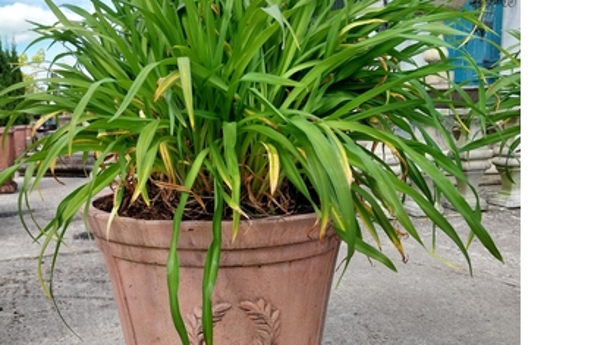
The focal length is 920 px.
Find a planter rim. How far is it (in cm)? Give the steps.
Pixel: (203, 231)
Endpoints: (91, 228), (338, 237)
Size in pixels = √((338 - 91)² + (237 - 228)²) = 247 px
Real size ≈ 45.7 cm
Depth = focal length × real size / size in pixels = 920 × 45.7 / 247 = 170.2 cm
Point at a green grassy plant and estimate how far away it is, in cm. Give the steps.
Pixel: (252, 93)
Endpoints: (10, 88), (455, 102)
Size in pixels = √((455 - 10)² + (102 - 88)²) = 445 px
Real size ≈ 84.8 cm
Depth = focal length × real size / size in pixels = 920 × 84.8 / 445 = 175.3 cm
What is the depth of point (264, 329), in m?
1.772
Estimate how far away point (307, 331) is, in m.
1.847
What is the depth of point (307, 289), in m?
1.809
